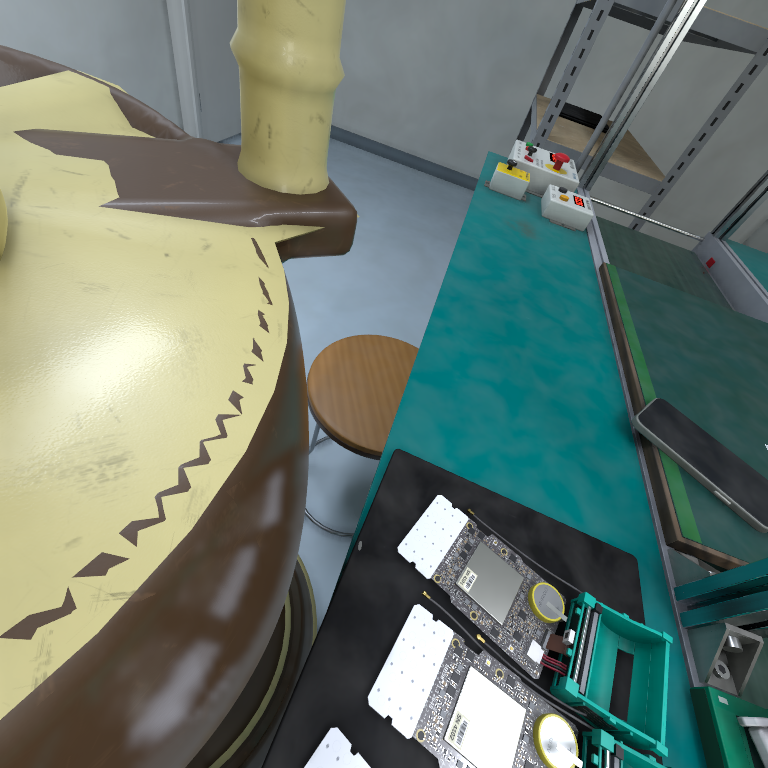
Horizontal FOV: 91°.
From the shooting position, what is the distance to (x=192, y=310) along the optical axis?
0.429 ft

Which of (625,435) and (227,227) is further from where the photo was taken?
(625,435)

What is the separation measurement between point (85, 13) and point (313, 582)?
7.887 feet

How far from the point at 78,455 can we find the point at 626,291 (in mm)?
763

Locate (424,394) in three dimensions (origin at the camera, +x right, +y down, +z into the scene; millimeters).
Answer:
(43, 11, 403)

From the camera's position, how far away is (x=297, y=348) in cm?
15.4

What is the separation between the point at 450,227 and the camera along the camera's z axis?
2487mm

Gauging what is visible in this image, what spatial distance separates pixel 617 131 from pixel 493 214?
506 mm

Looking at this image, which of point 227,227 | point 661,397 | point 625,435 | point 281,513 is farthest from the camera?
point 661,397

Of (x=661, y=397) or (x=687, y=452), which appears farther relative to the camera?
(x=661, y=397)

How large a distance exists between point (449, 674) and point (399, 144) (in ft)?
11.284

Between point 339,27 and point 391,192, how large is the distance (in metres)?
2.751

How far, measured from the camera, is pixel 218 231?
0.547 ft

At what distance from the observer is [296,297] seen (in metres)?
1.644

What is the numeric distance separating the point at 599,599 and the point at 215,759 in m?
0.635

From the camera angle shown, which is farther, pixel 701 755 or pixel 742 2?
pixel 742 2

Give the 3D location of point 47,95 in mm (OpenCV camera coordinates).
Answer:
(-167, -143, 187)

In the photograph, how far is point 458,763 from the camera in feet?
0.689

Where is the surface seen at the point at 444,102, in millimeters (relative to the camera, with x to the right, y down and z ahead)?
(436, -2030, 2717)

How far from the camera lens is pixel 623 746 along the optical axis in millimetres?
217

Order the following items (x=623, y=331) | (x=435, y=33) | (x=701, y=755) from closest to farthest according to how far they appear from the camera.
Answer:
(x=701, y=755), (x=623, y=331), (x=435, y=33)

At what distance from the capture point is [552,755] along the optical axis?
0.716 feet

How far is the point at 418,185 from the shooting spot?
284.4 centimetres
